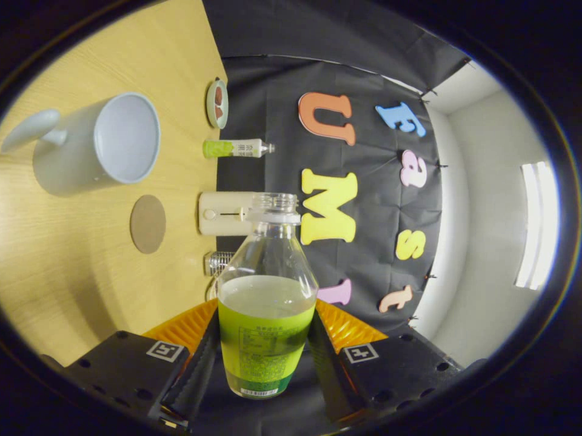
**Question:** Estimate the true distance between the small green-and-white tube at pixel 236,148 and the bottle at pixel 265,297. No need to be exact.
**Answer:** 547 mm

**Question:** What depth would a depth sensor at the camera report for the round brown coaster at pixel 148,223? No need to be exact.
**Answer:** 280 mm

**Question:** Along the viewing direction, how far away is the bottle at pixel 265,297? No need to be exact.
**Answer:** 91 mm

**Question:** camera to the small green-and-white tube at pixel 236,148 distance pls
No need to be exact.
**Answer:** 535 mm

